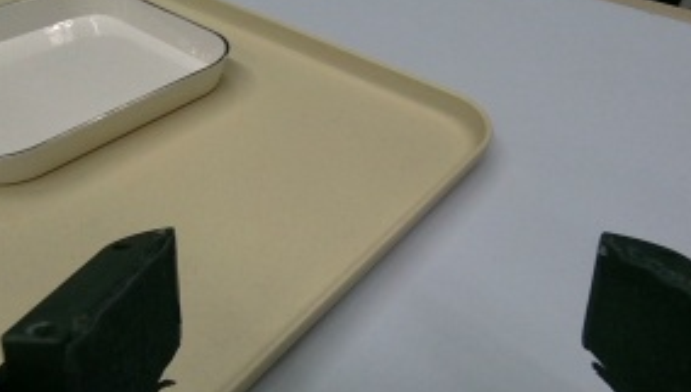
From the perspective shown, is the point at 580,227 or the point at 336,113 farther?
the point at 336,113

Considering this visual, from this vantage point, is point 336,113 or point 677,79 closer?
point 336,113

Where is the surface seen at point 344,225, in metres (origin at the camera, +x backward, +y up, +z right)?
(-0.222, -0.012, -0.001)

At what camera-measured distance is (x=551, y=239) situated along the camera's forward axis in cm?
22.7

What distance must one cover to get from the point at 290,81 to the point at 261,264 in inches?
5.22

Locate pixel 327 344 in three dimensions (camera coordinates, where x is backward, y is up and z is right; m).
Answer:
(-0.183, -0.052, -0.006)

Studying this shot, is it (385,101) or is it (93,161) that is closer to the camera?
(93,161)

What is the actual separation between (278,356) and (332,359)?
0.020 metres

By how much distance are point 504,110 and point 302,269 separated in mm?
161

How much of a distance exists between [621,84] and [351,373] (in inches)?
10.12

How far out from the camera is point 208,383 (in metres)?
0.166

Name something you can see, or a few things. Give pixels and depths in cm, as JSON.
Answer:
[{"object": "dish", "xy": [35, 69], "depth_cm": 30.0}]

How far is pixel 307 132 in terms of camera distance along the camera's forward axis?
267 millimetres

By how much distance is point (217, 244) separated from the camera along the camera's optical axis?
0.689 feet

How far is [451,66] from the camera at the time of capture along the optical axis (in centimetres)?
33.2

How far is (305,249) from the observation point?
21.0cm

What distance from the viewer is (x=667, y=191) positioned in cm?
25.5

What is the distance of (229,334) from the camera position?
7.06 inches
